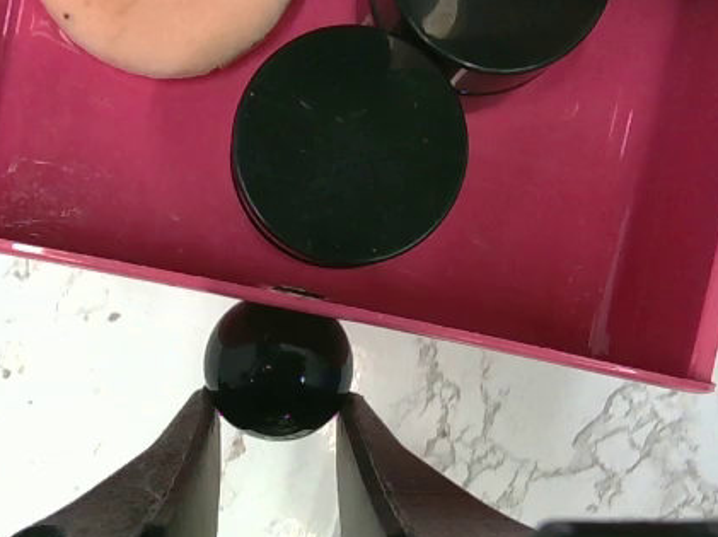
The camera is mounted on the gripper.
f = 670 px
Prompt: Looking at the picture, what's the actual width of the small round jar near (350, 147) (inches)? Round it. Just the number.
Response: 2

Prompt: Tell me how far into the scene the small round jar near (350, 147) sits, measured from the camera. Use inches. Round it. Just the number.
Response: 5

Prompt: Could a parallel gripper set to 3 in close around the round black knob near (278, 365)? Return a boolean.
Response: true

